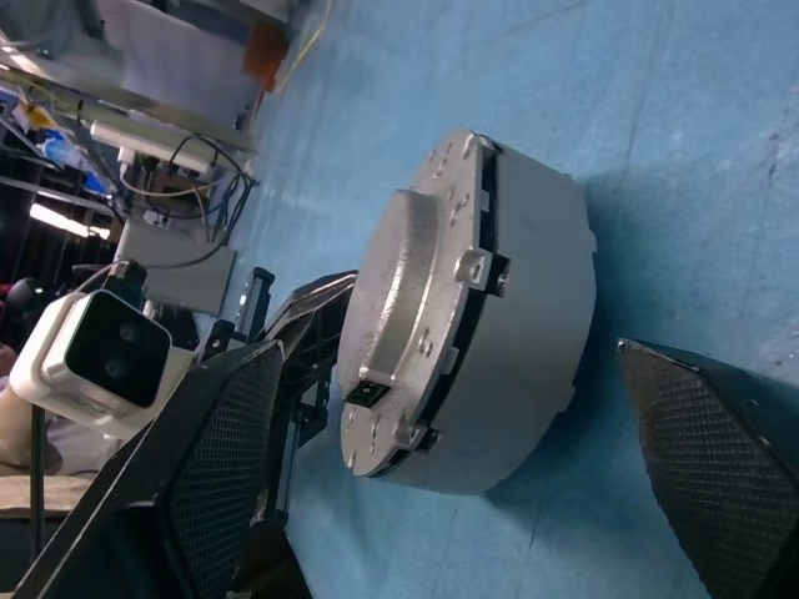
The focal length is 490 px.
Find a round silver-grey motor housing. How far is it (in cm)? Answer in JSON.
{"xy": [470, 311], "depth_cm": 9.7}
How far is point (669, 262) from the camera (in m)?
0.108
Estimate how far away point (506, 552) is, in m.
0.128
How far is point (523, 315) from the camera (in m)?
0.098
